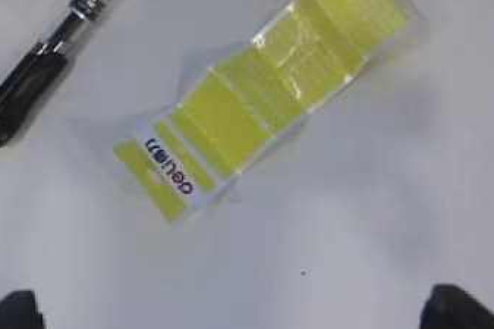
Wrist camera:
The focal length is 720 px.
If the image were rotated 180 degrees, which side would the yellow waste paper at (349, 12) be on, right or left? left
Is the part of the yellow waste paper at (349, 12) lost if only the right half of the frame is kept? no
